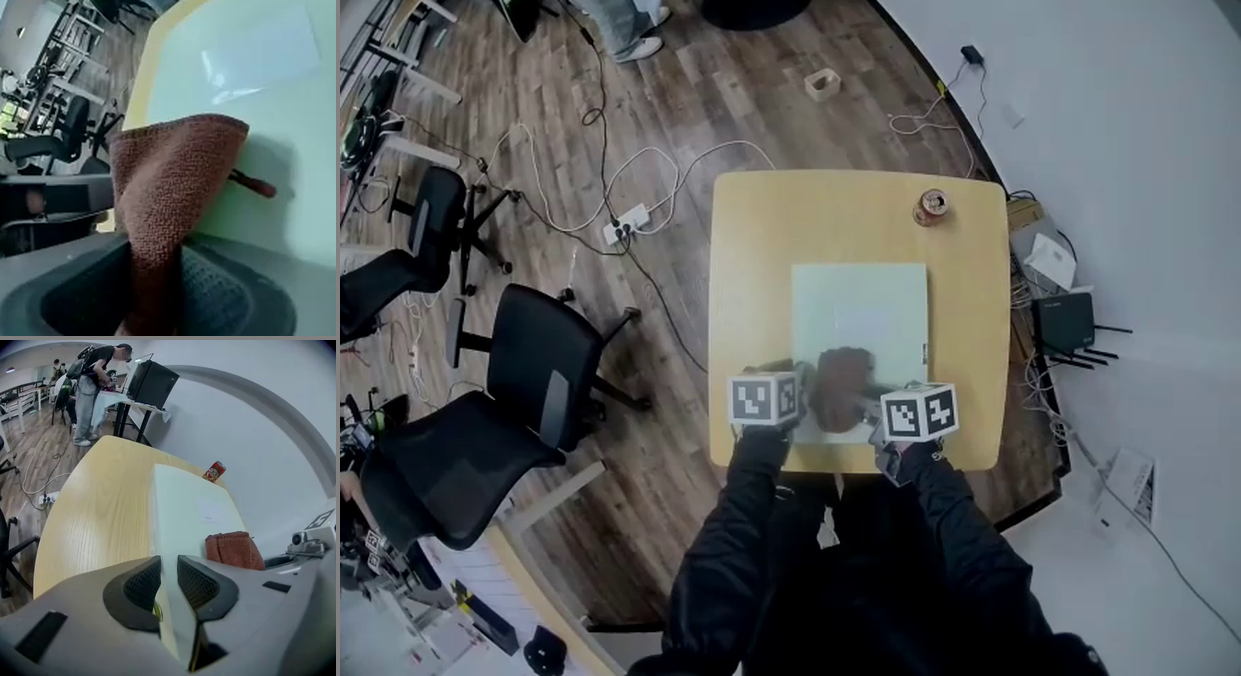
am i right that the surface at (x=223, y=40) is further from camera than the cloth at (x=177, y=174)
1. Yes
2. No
1
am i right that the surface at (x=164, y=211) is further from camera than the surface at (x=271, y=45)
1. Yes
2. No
2
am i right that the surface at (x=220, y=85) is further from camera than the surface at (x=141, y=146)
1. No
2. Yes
2
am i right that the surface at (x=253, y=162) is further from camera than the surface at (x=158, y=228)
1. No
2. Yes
2
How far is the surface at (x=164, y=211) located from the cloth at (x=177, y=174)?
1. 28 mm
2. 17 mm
2
